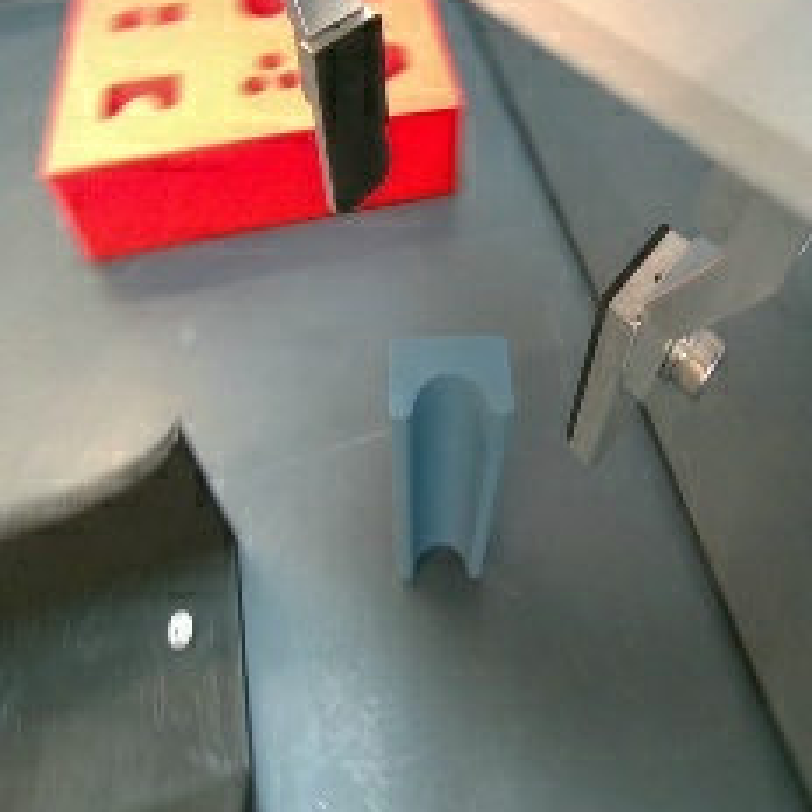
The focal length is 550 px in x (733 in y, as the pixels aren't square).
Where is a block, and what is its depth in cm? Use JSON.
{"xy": [449, 397], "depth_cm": 17.9}
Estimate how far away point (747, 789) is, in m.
0.212
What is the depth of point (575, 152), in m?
0.343
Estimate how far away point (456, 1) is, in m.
0.465
